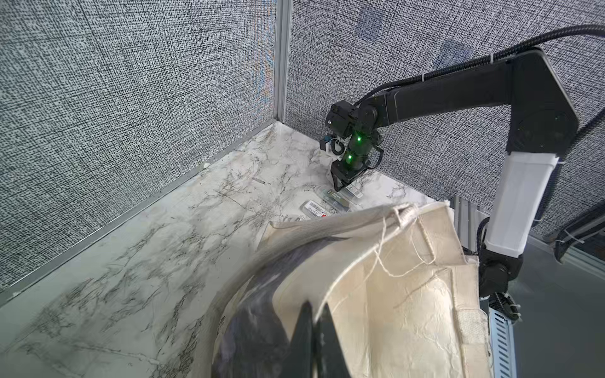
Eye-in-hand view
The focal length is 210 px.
[request] Tell me the distance from the camera to the surface at <542, 358>.
[reply] Depth: 41.8 cm.
[request] The surface at <178, 274> or the surface at <400, 134>: which one is farther away from the camera?
[reply] The surface at <400, 134>, I'd say.
[request] the depth at the surface at <514, 256>?
[reply] About 37.3 cm from the camera.
[request] From where the camera stands, is the surface at <131, 103> or the surface at <482, 154> closer?
[reply] Looks like the surface at <131, 103>.
[request] So is the surface at <467, 127> further from the camera than 100 cm, would you say?
[reply] No.
[request] need distance the surface at <178, 274> to the surface at <131, 103>
[reply] Around 34.0 cm, point to point.
